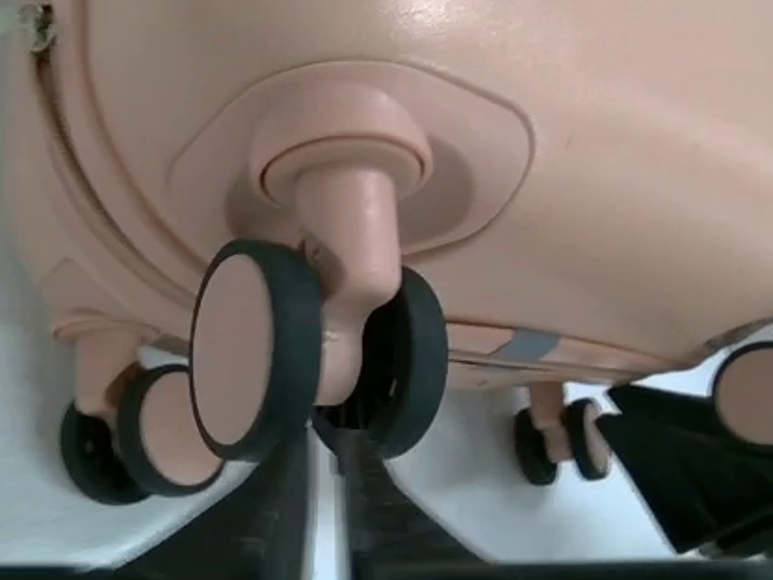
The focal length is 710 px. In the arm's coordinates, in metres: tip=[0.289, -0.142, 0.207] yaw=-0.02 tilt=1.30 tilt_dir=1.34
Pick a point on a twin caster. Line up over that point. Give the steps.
Twin caster: at (257, 352)
Spot straight below the gripper: (53, 519)
Offset right in the picture ≈ -0.010 m (as if seen from straight overhead; perspective puts the point's pixel right of the landing spot)
Offset up in the picture ≈ 0.020 m
Picture right, in the arm's axes = (cos(yaw), sin(yaw)) = (cos(-0.02), sin(-0.02)) = (1.000, -0.020)
Picture up, in the arm's axes = (-sin(yaw), cos(yaw)) = (0.020, 1.000)
Move = offset right × picture right + offset up × picture up = -0.010 × (1.000, -0.020) + 0.020 × (0.020, 1.000) = (-0.010, 0.020) m
Target = tip + move = (0.289, -0.142) + (-0.010, 0.020) = (0.279, -0.122) m
Distance to move = √((-0.010)² + 0.020²) = 0.022 m
Lined up to begin with (within 0.02 m)? 0.022 ≥ 0.02, so no
